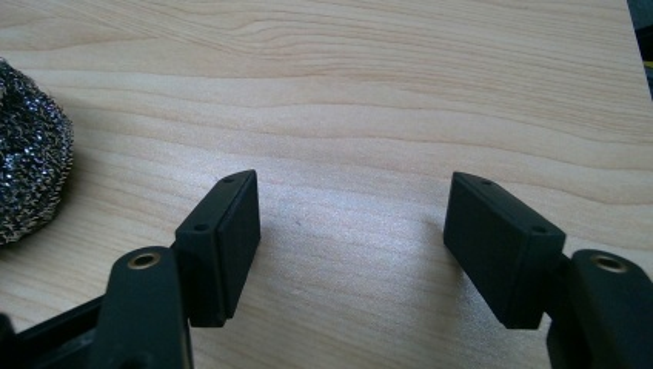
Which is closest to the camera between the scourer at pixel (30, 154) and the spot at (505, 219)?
The spot at (505, 219)
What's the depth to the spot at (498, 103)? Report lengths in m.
0.135 m
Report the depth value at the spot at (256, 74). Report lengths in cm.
14.2 cm
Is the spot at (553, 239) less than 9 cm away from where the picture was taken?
Yes
